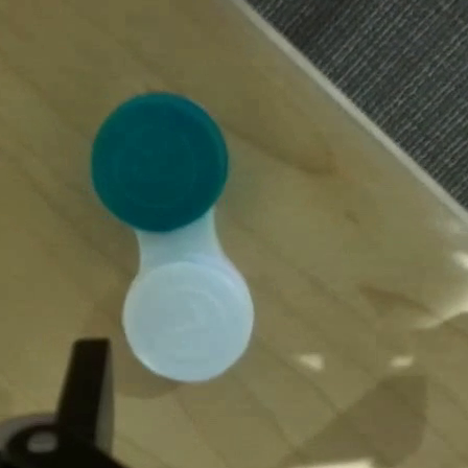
> Width across the round teal lid, please.
29 millimetres
